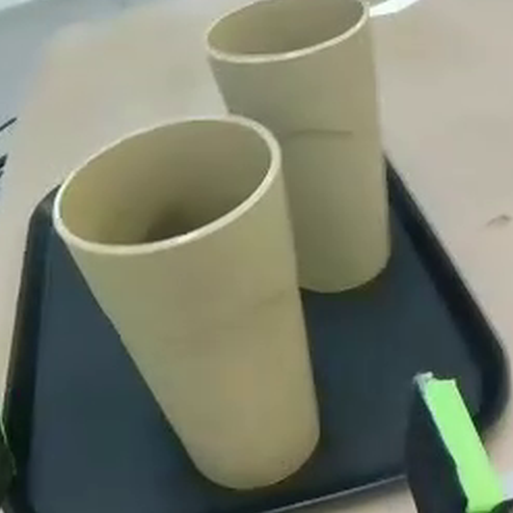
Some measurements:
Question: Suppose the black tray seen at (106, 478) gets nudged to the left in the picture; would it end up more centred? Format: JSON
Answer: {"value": "no"}

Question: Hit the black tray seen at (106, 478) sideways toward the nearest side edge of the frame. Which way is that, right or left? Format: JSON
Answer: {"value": "left"}

